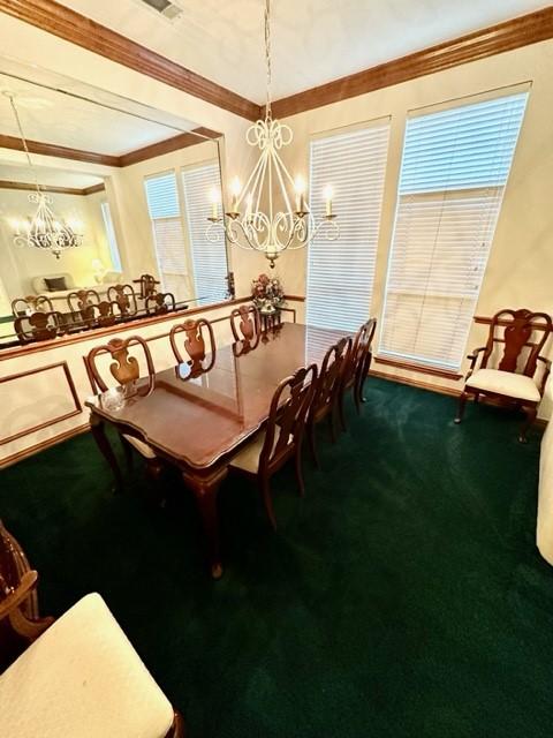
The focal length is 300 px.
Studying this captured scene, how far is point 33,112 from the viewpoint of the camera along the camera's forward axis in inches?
82.7

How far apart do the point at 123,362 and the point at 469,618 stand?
221 centimetres

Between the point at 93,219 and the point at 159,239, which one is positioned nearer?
the point at 93,219

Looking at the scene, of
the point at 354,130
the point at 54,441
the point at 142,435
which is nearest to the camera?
the point at 142,435

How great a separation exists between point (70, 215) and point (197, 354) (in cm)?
157

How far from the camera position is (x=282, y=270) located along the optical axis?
3775 mm

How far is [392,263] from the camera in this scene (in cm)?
305

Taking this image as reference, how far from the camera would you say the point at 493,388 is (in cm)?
235

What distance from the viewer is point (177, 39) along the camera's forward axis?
7.05ft

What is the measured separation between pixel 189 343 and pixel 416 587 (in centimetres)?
203

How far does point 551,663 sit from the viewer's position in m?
1.16

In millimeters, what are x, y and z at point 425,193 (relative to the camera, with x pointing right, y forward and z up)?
(1347, 2689, 1586)

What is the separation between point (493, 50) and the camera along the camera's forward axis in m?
2.18

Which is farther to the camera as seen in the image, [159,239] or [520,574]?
[159,239]

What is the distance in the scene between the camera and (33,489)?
200cm

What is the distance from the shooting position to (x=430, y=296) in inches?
116

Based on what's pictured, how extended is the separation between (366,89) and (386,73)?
182 millimetres

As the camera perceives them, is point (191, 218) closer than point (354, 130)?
No

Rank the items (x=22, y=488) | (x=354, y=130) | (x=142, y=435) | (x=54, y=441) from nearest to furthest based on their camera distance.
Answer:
(x=142, y=435) < (x=22, y=488) < (x=54, y=441) < (x=354, y=130)

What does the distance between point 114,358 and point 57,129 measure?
1.94 meters

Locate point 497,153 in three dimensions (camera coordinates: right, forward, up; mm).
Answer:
(1733, 2340, 1687)

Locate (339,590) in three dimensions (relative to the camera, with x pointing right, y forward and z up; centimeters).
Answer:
(30, 140, -104)

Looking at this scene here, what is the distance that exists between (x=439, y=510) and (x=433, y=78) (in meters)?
3.27
